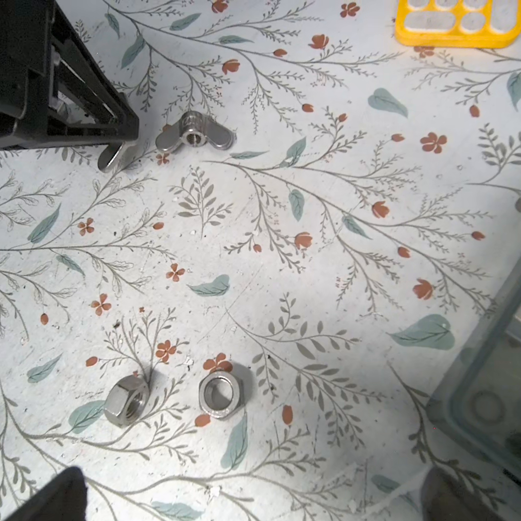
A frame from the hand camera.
[request] On a slide of this picture viewed from its printed side, which way from the yellow calculator at x=467, y=23 is the silver nut at x=126, y=399, right or left?
[reply] Left.
[request] If a tool sweeps the silver nut at x=126, y=399 rightward in the camera image, does the silver nut at x=126, y=399 get closer to the yellow calculator at x=467, y=23?
[reply] Yes.
[request] If a loop walks image rows from top to bottom, which of the silver nut at x=126, y=399 or the yellow calculator at x=467, y=23 does it hit first?
[reply] The yellow calculator.
